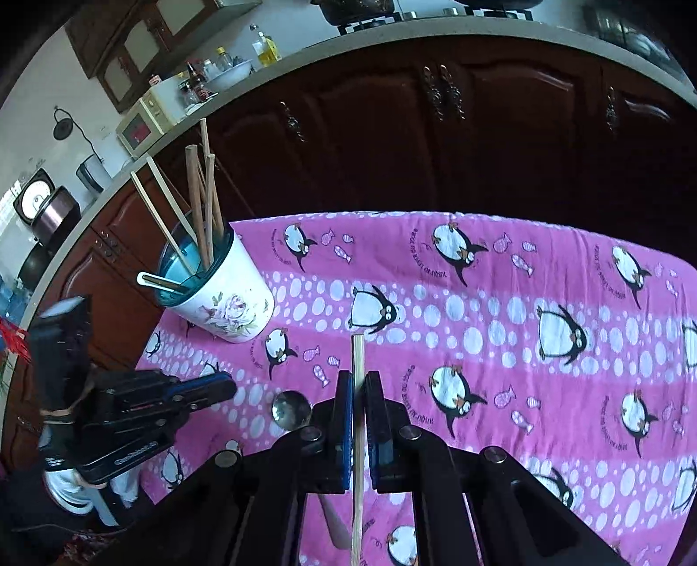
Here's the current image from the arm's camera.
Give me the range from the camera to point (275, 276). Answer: 0.362 metres
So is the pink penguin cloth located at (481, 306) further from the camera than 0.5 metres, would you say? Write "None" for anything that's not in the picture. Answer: no
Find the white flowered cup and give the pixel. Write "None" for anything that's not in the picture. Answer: (225, 302)
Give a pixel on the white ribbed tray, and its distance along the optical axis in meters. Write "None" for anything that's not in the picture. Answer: None
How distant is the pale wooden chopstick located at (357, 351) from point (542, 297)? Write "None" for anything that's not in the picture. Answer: 0.192 metres
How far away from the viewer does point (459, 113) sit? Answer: 0.516 metres
